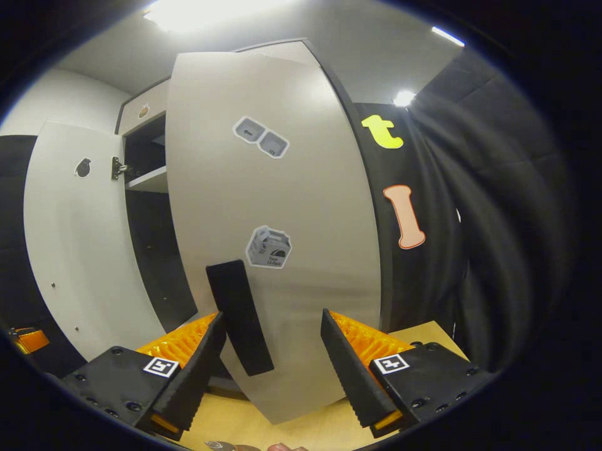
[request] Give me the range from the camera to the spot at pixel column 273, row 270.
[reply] 8.9 inches.
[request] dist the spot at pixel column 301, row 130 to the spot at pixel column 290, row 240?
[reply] 6.3 inches.
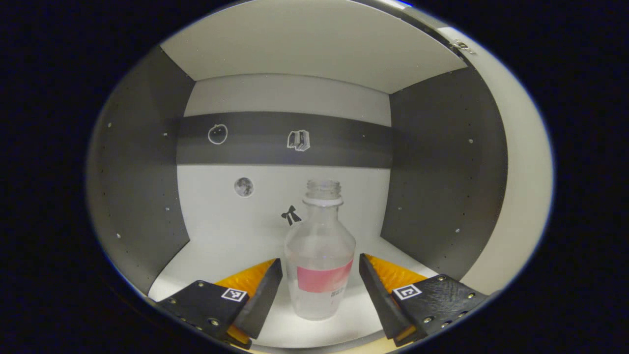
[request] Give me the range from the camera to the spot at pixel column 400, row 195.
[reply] 13.0 inches.
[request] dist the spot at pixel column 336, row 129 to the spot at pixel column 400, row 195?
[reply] 8.9 inches.
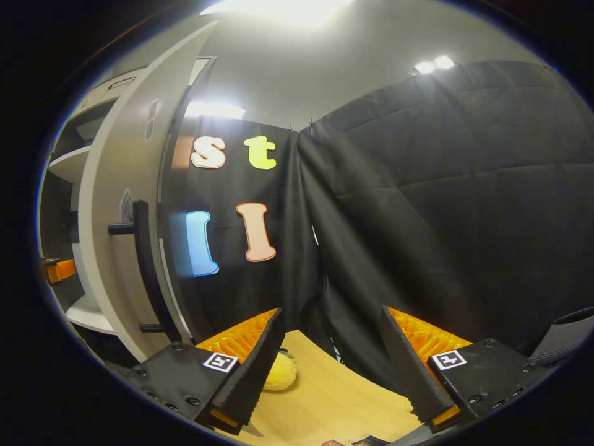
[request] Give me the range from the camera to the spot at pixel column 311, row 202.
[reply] 41.6 inches.
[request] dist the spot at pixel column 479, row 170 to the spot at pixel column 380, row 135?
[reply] 17.3 inches.
